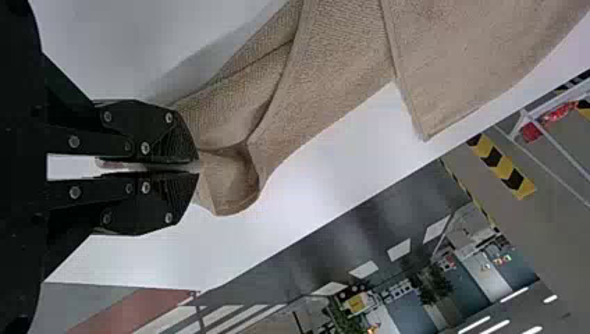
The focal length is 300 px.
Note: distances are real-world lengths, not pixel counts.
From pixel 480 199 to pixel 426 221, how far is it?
339.2 cm

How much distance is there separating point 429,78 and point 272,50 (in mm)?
202

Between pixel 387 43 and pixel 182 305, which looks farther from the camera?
pixel 182 305

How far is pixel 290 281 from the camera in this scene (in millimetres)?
4740

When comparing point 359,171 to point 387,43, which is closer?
point 387,43

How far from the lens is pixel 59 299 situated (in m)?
2.046

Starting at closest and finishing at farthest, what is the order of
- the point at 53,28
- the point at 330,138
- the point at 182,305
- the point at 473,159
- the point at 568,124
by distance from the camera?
1. the point at 53,28
2. the point at 330,138
3. the point at 568,124
4. the point at 473,159
5. the point at 182,305

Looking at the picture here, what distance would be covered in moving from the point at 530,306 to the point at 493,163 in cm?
940.7

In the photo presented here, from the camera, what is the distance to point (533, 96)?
554 mm

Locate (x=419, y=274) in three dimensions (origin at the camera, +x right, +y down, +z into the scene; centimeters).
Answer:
(538.3, 490.1, 1349.0)

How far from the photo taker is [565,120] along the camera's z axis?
1.935 m

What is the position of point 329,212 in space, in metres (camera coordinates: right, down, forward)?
(0.055, 0.087, 0.568)

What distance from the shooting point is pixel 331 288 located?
725.3 cm

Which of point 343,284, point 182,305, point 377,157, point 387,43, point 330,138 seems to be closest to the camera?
point 387,43

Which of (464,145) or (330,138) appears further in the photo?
(464,145)

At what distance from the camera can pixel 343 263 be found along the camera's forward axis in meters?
5.406

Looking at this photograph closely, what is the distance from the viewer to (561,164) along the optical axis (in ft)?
6.028

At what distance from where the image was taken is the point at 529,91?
1.747 feet

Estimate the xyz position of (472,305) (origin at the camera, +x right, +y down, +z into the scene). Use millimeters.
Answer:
(7194, 5822, 12461)

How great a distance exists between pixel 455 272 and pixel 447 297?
113.9 cm

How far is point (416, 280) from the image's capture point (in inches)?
531.59

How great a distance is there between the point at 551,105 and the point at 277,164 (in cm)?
202.5
